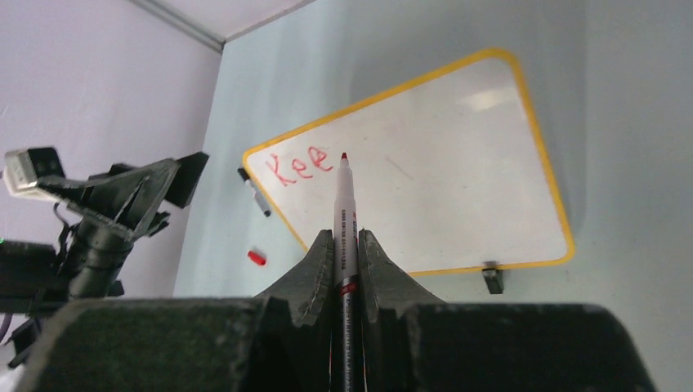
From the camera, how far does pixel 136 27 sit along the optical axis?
77.6 cm

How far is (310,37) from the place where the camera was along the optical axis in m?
0.668

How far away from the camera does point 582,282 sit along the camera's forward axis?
1.067 ft

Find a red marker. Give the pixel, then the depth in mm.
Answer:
(344, 205), 152 mm

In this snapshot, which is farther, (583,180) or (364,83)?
(364,83)

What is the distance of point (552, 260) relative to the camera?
32.2 centimetres

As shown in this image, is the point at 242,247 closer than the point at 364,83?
No

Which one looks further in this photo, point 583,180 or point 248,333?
point 583,180

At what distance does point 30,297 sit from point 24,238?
1.230ft

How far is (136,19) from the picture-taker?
2.546 ft

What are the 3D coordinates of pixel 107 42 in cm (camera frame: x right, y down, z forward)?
(-50.7, -32.5, 73.0)

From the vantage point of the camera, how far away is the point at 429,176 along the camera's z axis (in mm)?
322

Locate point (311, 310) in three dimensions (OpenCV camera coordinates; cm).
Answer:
(-0.7, 2.3, 7.0)

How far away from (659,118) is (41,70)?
92.7 centimetres

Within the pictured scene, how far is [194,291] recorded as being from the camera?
0.727 metres

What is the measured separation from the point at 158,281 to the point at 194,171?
49.8cm

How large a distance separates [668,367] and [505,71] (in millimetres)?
270

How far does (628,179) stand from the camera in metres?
0.320
